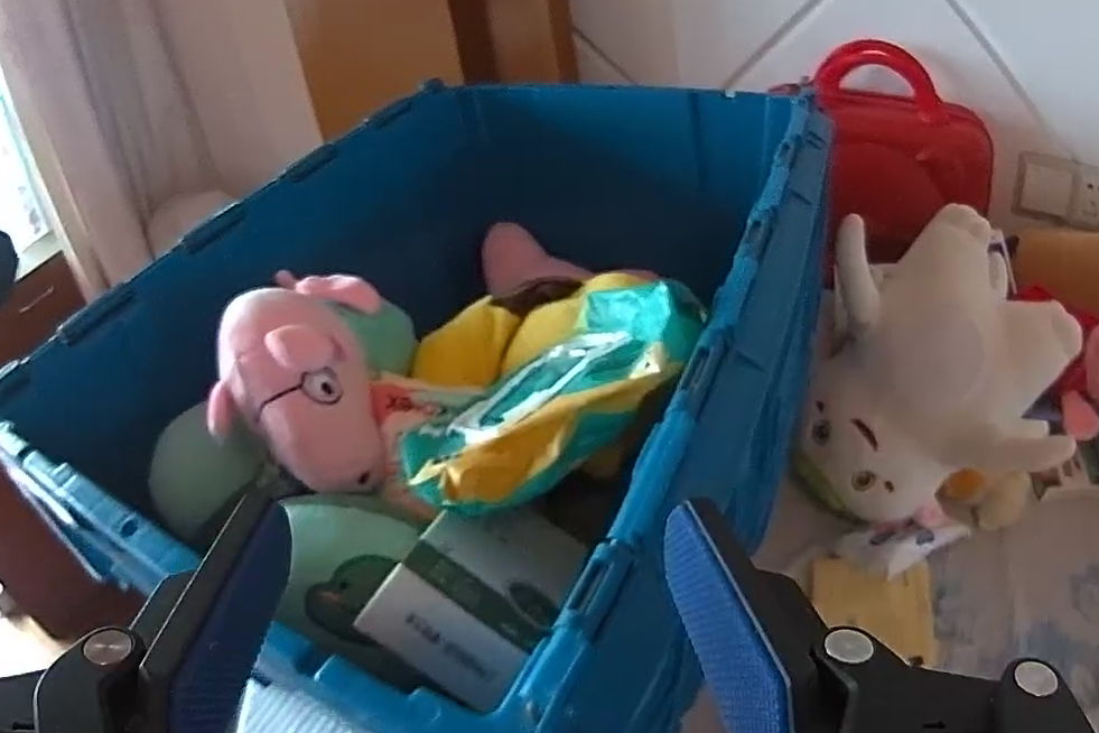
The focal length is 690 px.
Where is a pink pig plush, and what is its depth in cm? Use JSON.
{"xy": [290, 360], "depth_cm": 34.1}
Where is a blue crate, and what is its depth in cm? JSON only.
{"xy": [701, 187], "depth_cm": 62.7}
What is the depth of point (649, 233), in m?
0.69
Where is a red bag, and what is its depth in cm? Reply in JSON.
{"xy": [913, 152], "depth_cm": 61.9}
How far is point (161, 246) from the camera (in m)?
1.32
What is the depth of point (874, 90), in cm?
68.9
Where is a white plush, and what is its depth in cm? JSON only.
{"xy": [931, 370], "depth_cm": 42.8}
